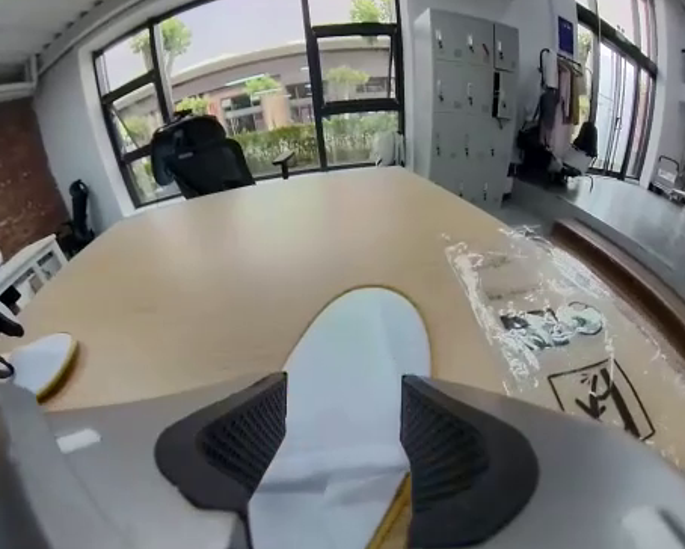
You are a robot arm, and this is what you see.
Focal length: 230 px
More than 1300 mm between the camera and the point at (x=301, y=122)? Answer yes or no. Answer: yes
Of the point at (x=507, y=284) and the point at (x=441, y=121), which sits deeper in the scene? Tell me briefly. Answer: It would be the point at (x=441, y=121).
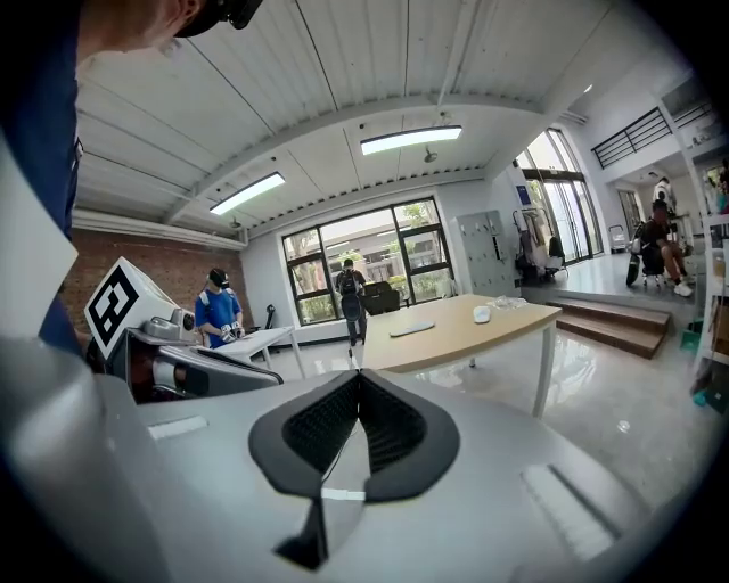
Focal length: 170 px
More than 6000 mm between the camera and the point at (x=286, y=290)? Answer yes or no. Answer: no
